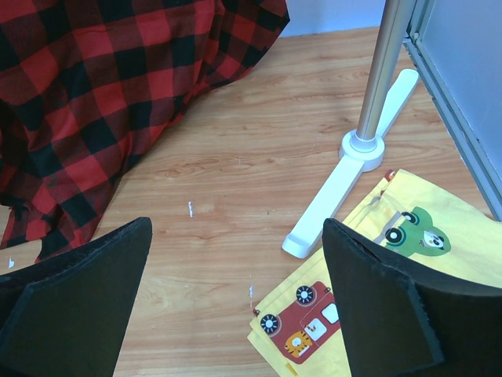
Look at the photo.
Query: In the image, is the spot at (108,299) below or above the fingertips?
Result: Below
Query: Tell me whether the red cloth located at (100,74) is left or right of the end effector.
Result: Left
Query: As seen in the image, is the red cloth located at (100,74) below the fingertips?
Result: No
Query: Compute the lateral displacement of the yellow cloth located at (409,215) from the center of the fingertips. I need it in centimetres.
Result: Right: 19.6 centimetres
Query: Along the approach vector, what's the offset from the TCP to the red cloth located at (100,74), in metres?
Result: Roughly 0.281 metres
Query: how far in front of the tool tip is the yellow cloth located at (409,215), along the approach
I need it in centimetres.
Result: Roughly 12.5 centimetres
